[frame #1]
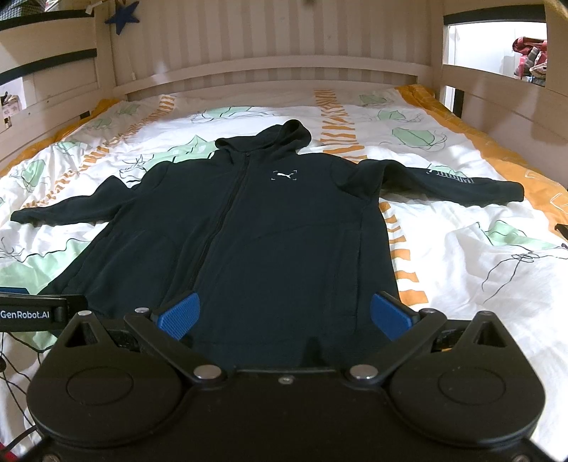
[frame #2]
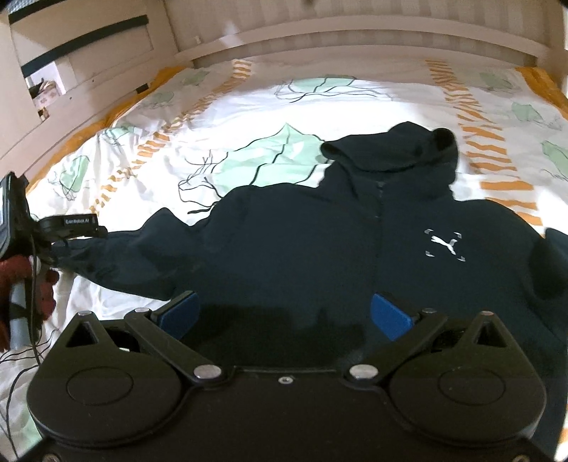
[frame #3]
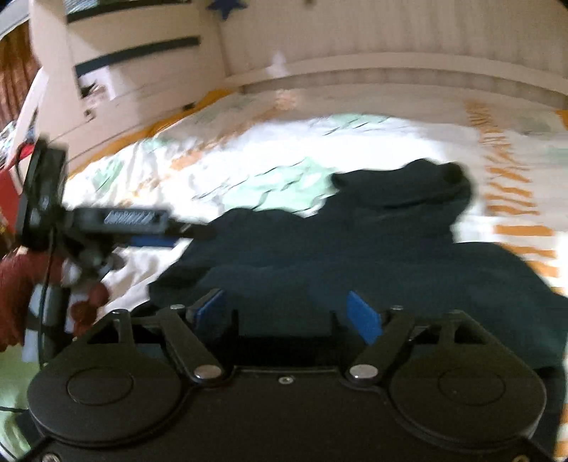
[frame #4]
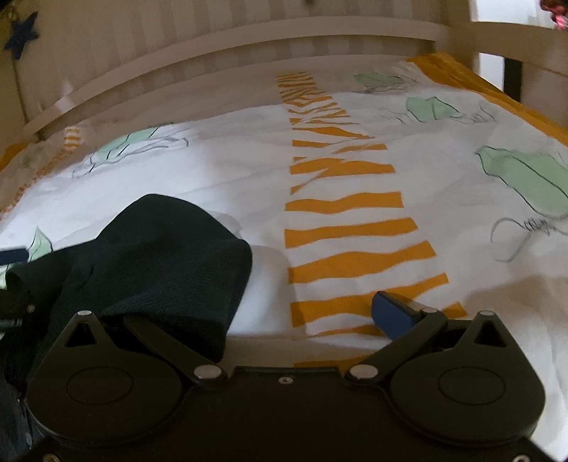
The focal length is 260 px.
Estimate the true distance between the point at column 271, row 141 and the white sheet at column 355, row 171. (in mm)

That's roughly 129 mm.

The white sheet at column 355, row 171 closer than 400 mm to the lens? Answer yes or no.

yes

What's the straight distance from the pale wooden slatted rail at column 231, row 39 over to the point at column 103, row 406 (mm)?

About 859 mm apart.

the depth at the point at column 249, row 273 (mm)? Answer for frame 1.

The camera is 276 mm from the point at column 249, row 273.

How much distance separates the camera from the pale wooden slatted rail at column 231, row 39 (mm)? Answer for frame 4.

621 mm, roughly.

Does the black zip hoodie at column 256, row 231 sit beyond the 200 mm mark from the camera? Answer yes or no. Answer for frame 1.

yes

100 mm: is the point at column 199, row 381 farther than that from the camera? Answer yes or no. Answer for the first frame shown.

no

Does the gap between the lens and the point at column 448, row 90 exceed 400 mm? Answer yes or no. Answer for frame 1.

yes

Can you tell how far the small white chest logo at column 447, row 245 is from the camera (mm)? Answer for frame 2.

246 mm.

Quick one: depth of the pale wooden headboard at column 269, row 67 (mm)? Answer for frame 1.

It's 1110 mm away.

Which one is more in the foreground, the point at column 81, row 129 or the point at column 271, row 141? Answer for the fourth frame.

It's the point at column 271, row 141.

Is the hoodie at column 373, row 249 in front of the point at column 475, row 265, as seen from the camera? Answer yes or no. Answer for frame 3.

no

